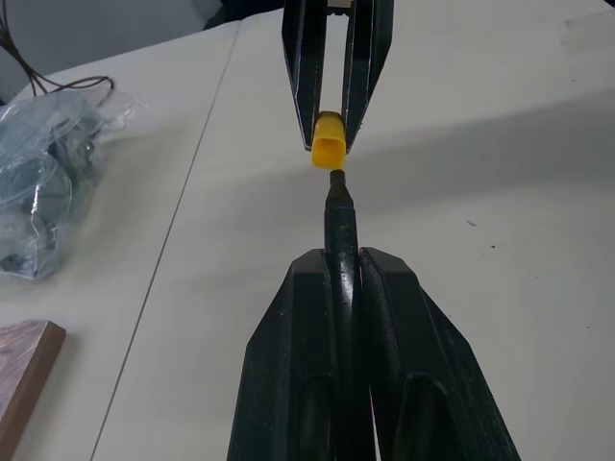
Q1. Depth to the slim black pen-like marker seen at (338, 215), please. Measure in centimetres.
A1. In this image, the depth of the slim black pen-like marker seen at (338, 215) is roughly 10.4 cm.

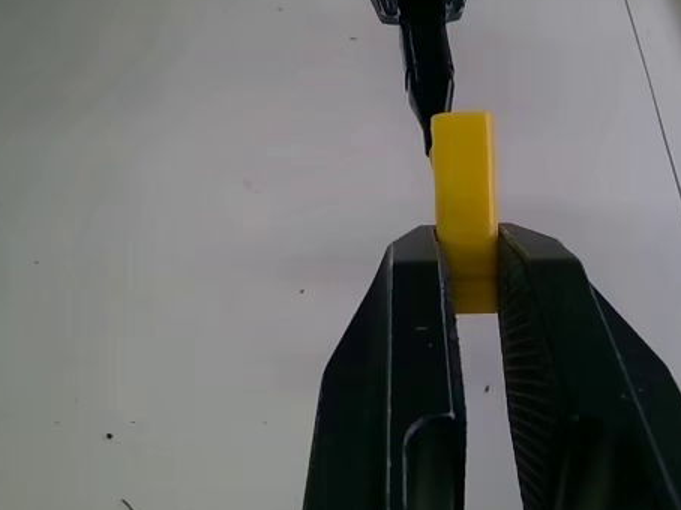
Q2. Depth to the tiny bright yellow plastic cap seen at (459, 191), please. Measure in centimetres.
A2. In this image, the depth of the tiny bright yellow plastic cap seen at (459, 191) is roughly 9.4 cm.

